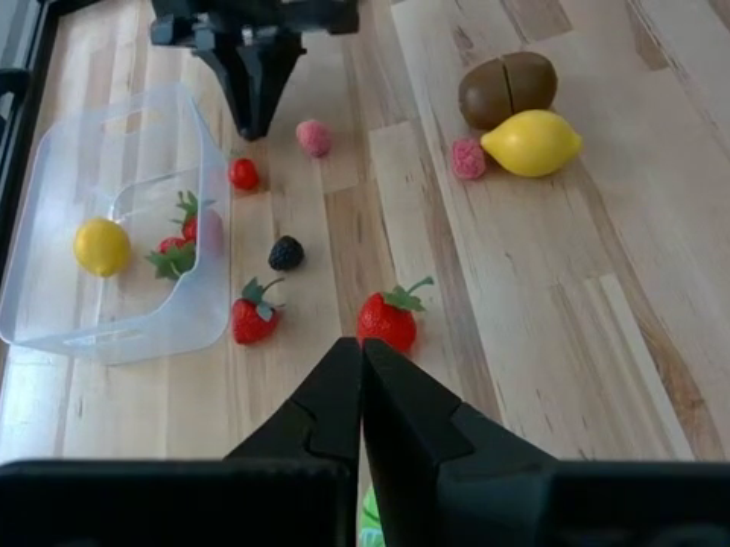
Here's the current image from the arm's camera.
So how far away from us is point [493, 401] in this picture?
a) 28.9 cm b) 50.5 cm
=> a
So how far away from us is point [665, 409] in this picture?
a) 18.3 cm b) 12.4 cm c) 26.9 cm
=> c
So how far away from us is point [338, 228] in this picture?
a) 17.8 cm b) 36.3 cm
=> b
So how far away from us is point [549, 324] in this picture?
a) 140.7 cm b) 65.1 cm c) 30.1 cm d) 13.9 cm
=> c
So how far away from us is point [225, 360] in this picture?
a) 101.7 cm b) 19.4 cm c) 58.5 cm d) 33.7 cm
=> d
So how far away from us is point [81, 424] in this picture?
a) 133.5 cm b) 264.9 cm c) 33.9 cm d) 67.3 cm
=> c
